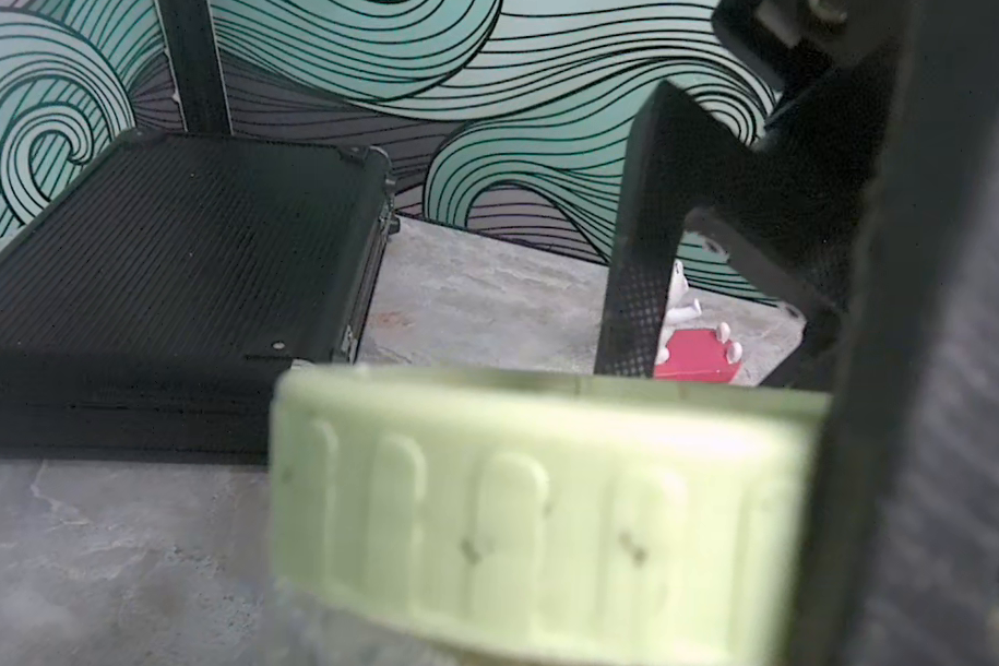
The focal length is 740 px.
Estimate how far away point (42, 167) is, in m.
0.596
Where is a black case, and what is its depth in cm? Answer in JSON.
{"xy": [194, 274], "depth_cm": 44.4}
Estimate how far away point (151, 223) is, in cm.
48.3
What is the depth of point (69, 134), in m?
0.614
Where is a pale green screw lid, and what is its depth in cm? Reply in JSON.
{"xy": [536, 515], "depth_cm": 4.8}
